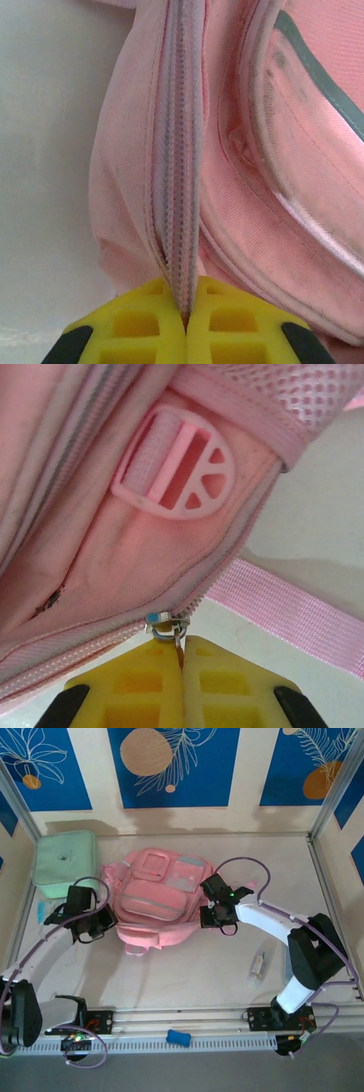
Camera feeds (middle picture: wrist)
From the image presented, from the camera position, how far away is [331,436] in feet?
0.428

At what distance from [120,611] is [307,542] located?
0.093 m

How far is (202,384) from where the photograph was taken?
0.269 feet

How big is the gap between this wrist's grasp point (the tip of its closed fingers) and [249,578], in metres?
0.064

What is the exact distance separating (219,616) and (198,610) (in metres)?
0.011

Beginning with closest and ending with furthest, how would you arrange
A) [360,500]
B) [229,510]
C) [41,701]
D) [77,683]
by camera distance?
1. [77,683]
2. [229,510]
3. [360,500]
4. [41,701]

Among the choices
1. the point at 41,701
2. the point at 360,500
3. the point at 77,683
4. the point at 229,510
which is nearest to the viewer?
the point at 77,683

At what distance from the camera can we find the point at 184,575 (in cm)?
9.1

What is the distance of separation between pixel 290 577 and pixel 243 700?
0.307 feet

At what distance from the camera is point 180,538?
92 millimetres

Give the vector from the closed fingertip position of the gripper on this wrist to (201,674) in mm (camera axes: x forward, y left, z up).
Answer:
(-24, -5, 4)

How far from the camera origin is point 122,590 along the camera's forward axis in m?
0.094

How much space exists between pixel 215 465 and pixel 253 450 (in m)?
0.012

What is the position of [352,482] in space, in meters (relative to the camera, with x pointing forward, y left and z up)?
(0.132, -0.076, 0.028)

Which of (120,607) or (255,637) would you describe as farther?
(255,637)

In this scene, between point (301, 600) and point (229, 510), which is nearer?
point (229, 510)

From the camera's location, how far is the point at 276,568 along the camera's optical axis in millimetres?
143

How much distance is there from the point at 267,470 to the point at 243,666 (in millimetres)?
53

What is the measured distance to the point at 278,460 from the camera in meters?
0.085

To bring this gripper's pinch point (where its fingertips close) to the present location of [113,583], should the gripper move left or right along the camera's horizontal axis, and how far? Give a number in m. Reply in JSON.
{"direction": "left", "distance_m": 0.022}

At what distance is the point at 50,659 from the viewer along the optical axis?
8.9cm

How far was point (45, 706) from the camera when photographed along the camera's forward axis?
17.8 centimetres

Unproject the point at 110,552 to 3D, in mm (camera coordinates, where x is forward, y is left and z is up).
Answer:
(95, 23, -2)

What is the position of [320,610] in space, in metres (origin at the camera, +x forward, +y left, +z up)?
(0.142, -0.066, -0.031)

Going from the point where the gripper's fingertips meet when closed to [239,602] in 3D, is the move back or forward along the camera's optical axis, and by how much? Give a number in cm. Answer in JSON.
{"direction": "forward", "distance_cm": 5.4}

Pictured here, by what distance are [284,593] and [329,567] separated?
0.024 meters

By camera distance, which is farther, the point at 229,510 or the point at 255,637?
the point at 255,637
